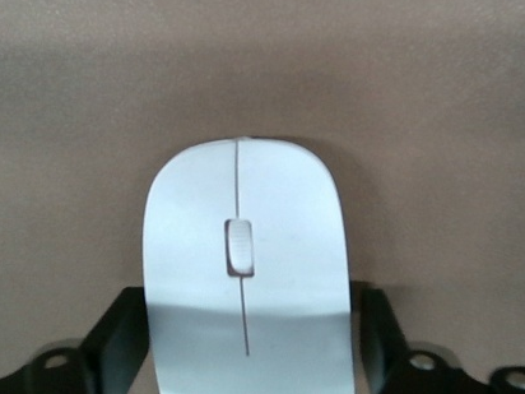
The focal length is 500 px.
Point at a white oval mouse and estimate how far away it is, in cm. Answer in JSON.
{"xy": [245, 250], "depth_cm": 12.8}
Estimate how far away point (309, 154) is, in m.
0.13
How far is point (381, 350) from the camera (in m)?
0.12
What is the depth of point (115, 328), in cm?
13.1
